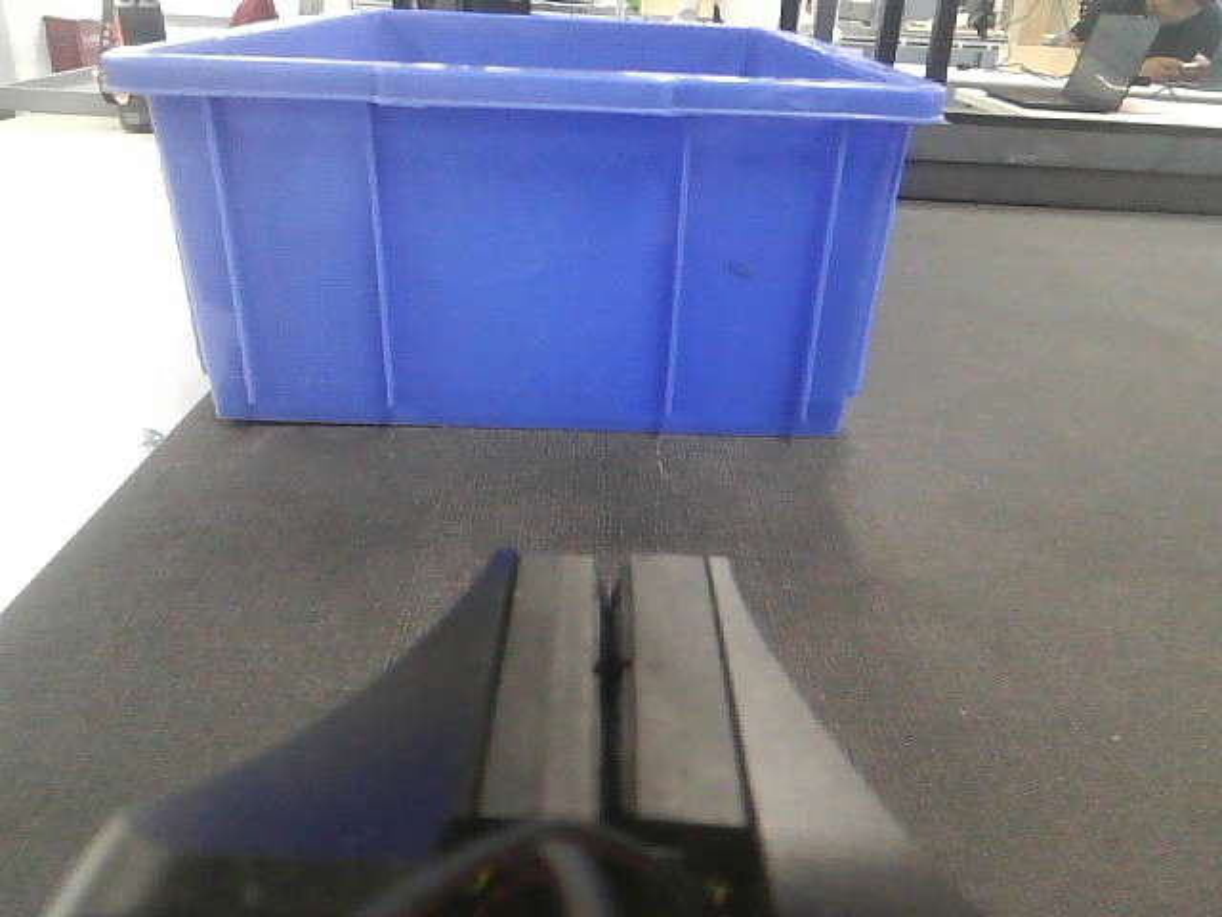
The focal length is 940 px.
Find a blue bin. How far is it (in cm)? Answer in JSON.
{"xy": [524, 230], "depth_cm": 42.1}
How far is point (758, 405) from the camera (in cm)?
46.7
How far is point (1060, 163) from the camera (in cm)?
99.3
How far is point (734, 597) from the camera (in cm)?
10.5
